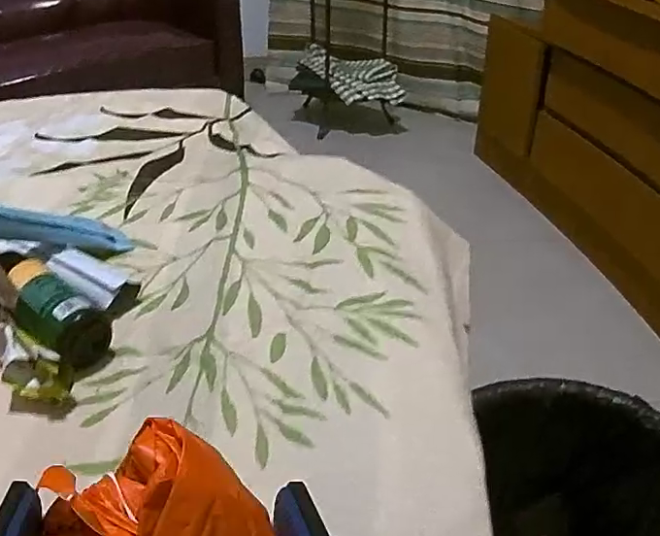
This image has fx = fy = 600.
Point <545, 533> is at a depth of 0.38 m.
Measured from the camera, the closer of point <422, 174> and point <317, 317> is point <317, 317>.
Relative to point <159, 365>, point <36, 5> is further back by 1.59 m.
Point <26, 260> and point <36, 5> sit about 2.01 m from each other.
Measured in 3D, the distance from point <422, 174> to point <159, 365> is 1.69 m.
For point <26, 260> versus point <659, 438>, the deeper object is point <659, 438>.
